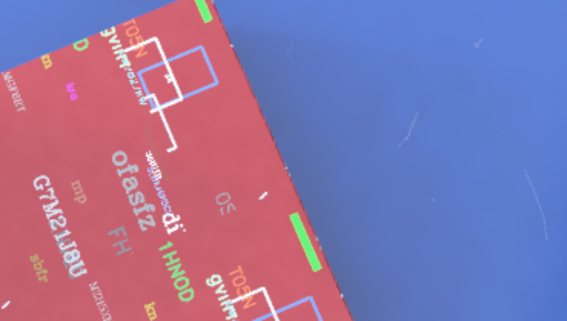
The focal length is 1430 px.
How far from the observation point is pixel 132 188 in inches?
19.97

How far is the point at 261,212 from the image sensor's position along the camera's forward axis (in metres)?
0.508

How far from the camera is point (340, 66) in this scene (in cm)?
57.4

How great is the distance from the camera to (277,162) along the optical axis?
511 millimetres

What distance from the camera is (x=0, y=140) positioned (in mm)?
508

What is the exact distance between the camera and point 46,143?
50.9 cm

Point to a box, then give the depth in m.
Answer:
[135,278], 0.502 m
